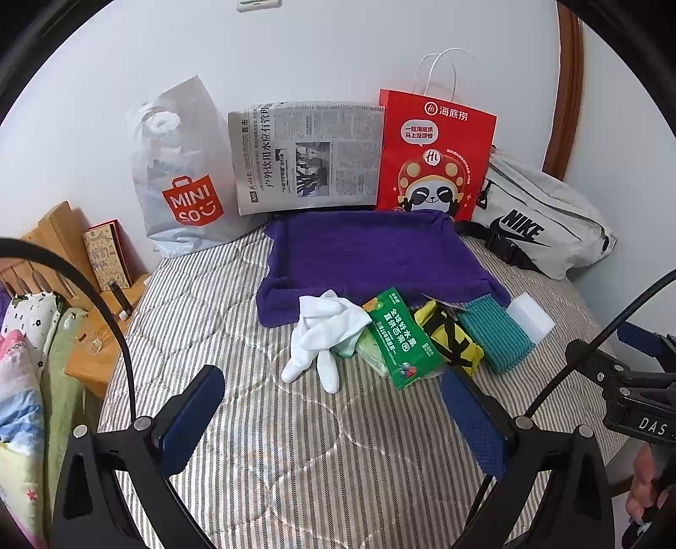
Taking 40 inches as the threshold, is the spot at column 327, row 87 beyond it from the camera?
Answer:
no
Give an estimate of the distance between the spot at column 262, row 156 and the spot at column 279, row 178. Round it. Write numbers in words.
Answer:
two inches
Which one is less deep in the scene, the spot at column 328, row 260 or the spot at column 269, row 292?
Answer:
the spot at column 269, row 292
